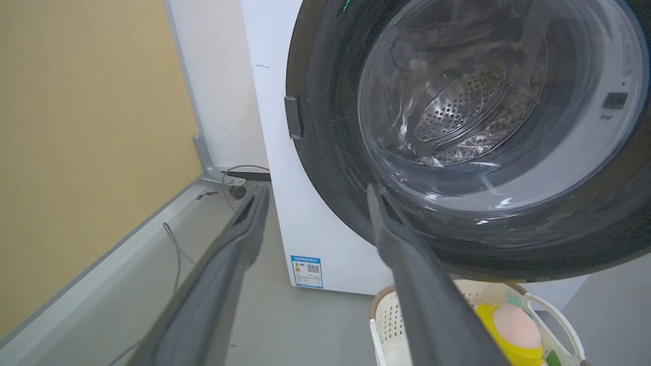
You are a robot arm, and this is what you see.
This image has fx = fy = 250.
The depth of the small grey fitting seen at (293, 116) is 36 cm.
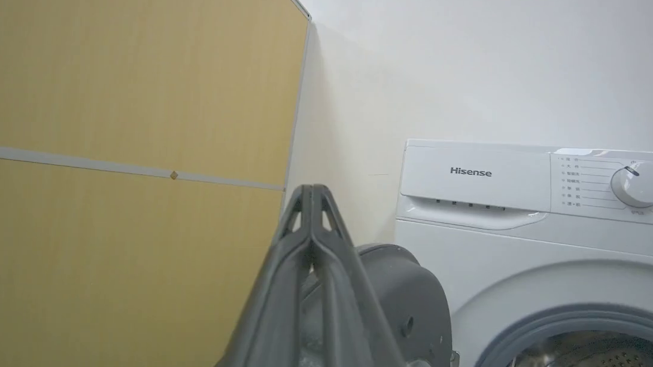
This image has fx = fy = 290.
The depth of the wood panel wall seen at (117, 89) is 56 cm.
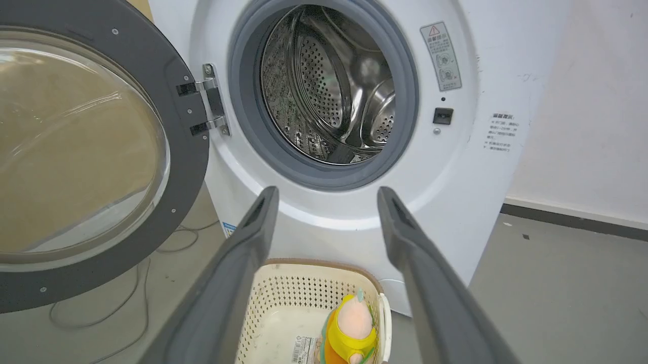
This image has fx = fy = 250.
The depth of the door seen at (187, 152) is 47 cm.
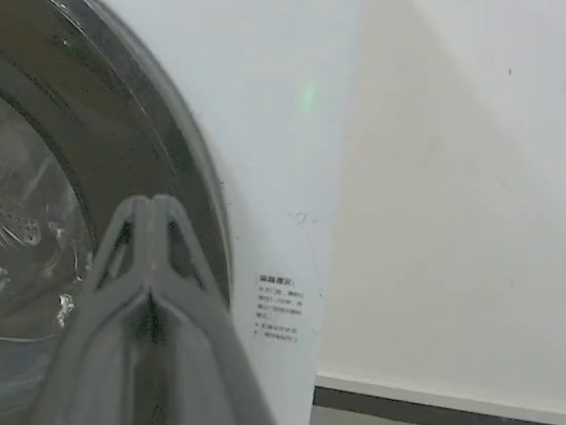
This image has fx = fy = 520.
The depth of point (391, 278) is 91 cm.
